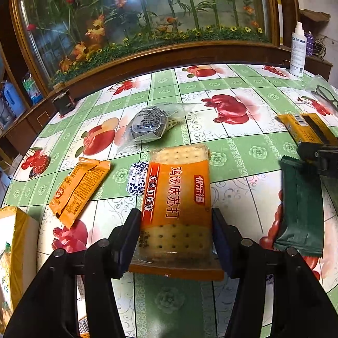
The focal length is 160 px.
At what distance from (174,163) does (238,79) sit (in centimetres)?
26.9

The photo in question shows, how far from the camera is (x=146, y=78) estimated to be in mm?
355

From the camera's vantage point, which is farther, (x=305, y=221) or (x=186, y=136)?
(x=186, y=136)

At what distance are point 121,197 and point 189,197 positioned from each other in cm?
7.4

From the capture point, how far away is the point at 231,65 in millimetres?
334

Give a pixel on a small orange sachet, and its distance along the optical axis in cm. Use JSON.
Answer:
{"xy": [80, 190], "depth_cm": 15.8}

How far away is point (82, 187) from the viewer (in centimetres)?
15.9

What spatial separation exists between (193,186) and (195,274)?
66mm

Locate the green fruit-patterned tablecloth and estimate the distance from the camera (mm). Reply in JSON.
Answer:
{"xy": [247, 151], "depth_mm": 158}

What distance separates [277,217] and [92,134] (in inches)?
11.02

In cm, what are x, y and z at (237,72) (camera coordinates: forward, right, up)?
(30.2, 15.8, 22.6)

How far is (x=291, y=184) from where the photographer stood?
114mm

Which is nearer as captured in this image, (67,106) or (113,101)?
(113,101)

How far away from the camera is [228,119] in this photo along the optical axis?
0.654 ft

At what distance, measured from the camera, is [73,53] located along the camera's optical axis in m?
0.735

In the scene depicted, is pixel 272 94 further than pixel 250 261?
Yes

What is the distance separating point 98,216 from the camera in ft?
0.478

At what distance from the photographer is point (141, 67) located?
2.867ft

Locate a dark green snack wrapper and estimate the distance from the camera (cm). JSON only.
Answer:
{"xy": [301, 208], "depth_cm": 9.7}

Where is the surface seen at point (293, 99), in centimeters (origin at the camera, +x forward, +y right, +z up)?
(20.9, 22.9, 13.2)
